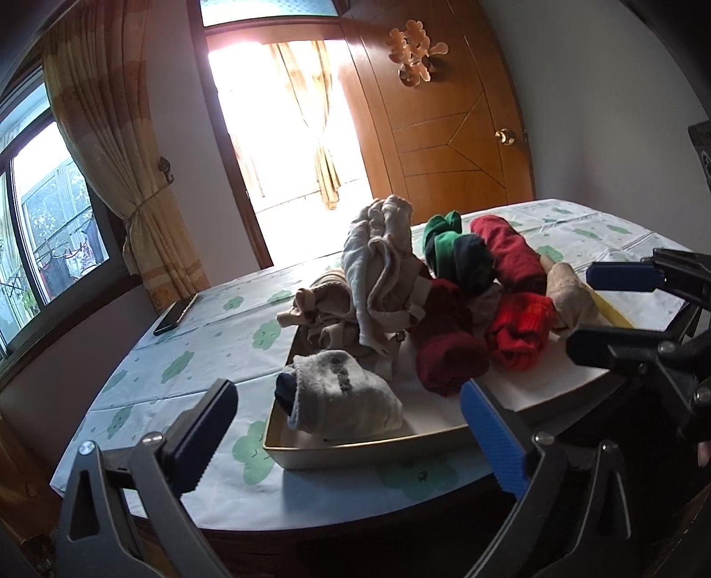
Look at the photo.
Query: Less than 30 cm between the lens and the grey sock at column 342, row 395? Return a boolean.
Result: True
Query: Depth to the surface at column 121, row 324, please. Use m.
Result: 0.837
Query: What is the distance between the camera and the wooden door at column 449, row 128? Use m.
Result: 0.891
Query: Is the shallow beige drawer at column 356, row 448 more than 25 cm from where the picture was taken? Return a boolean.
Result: False
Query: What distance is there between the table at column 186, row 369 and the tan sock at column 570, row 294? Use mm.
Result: 443
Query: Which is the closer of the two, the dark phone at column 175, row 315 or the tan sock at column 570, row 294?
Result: tan sock
